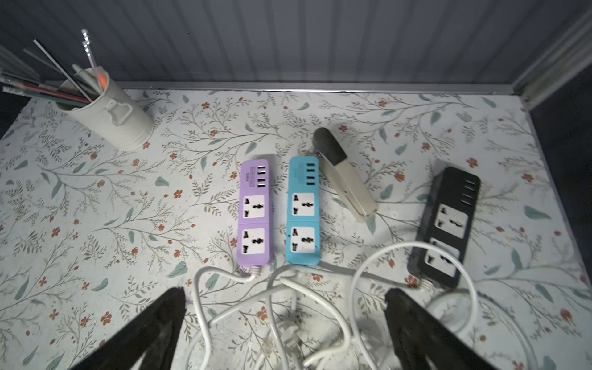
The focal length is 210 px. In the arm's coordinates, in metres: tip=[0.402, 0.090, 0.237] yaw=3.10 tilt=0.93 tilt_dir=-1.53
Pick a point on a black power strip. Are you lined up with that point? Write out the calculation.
Black power strip: at (448, 224)
Spot straight below the gripper: (305, 295)
Offset right in the picture ≈ 0.199 m
Offset up in the picture ≈ 0.082 m
Picture right, in the arm's axes = (cos(yaw), sin(yaw)) = (cos(3.10), sin(3.10)) = (-0.999, 0.042)
Picture up, in the arm's axes = (-sin(yaw), cos(yaw)) = (-0.042, -0.999)
Move = offset right × picture right + offset up × picture up = 0.199 × (-0.999, 0.042) + 0.082 × (-0.042, -0.999) = (-0.202, -0.074) m
New position = tip + move = (0.402, 0.090) + (-0.202, -0.074) = (0.200, 0.016) m
Distance to move = √((-0.202)² + (-0.074)²) = 0.215 m
Lined up (within 0.02 m)? 0.215 ≥ 0.02, so no
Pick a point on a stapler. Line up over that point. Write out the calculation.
Stapler: at (344, 179)
Spot straight below the gripper: (305, 295)
Offset right in the picture ≈ 0.064 m
Offset up in the picture ≈ 0.144 m
Picture right, in the arm's axes = (cos(yaw), sin(yaw)) = (cos(3.10), sin(3.10)) = (-0.999, 0.042)
Picture up, in the arm's axes = (-sin(yaw), cos(yaw)) = (-0.042, -0.999)
Move = offset right × picture right + offset up × picture up = 0.064 × (-0.999, 0.042) + 0.144 × (-0.042, -0.999) = (-0.070, -0.141) m
New position = tip + move = (0.402, 0.090) + (-0.070, -0.141) = (0.332, -0.051) m
Distance to move = √((-0.070)² + (-0.141)²) = 0.157 m
Lined up already (within 0.02 m)? 0.157 ≥ 0.02, so no
